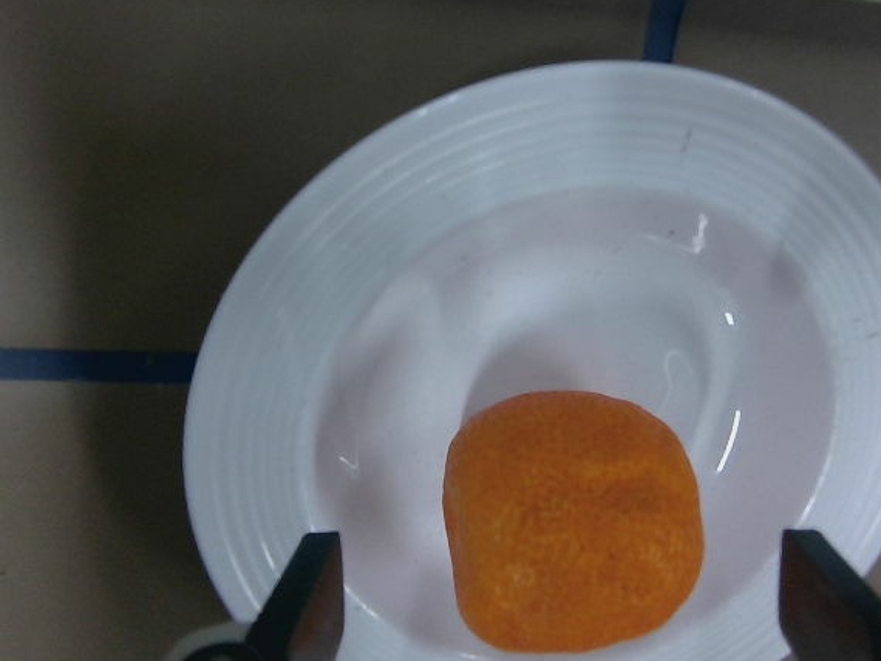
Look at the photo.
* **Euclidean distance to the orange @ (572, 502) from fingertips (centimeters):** 4.7
